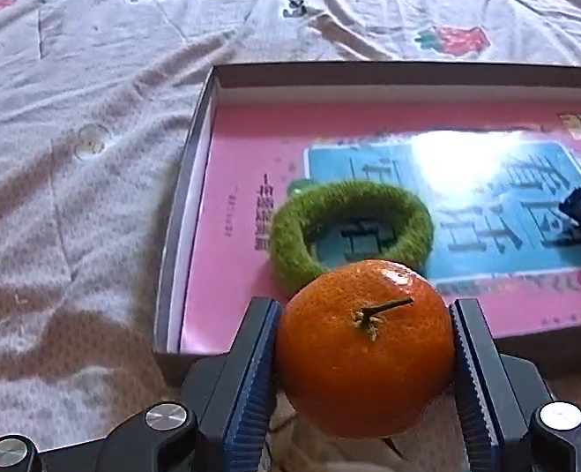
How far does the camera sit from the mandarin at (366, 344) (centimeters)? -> The camera is 9.9 centimeters from the mandarin at (366, 344).
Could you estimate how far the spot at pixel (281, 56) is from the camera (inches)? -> 16.1 inches or so.
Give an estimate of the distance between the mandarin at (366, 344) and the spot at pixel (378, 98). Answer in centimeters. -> Just about 28.5 centimeters.
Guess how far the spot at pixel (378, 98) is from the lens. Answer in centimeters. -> Somewhere near 35.6 centimeters.
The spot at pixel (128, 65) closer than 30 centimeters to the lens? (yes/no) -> no
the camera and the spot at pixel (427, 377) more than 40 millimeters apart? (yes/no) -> yes
